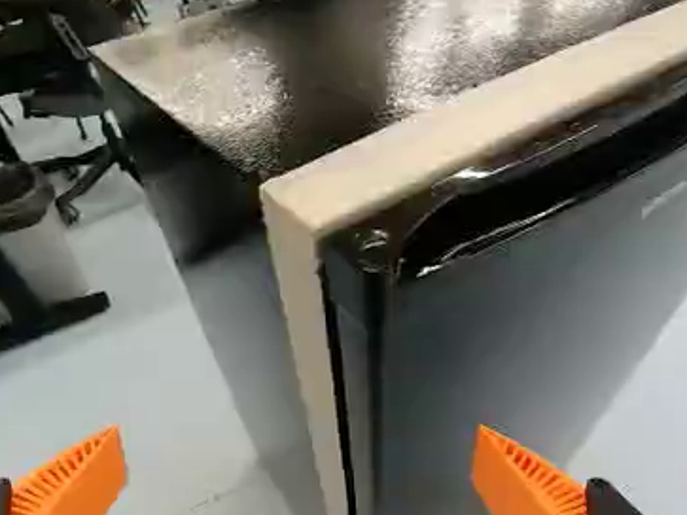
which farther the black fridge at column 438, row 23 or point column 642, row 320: Point column 642, row 320
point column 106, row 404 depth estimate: 1.037 m
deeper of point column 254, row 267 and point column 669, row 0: Point column 669, row 0
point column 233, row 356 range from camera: 0.526 m
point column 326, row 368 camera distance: 0.262 m
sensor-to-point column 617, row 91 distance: 0.272 m
